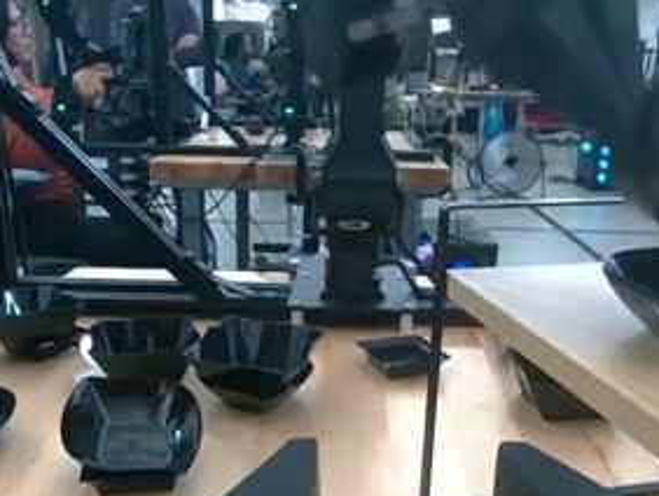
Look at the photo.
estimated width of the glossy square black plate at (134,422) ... 90 millimetres.
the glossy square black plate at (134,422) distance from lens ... 523 millimetres.
